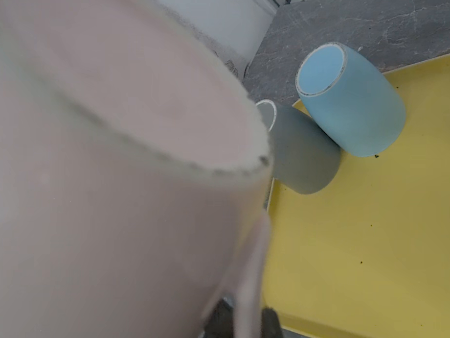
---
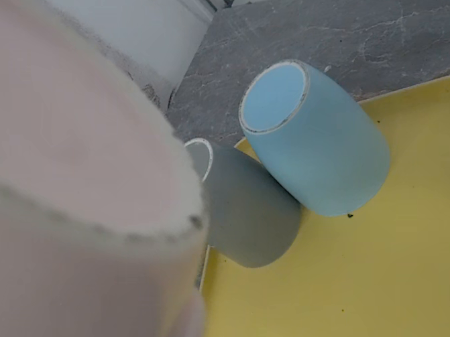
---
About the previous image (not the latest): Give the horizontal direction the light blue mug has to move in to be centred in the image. left
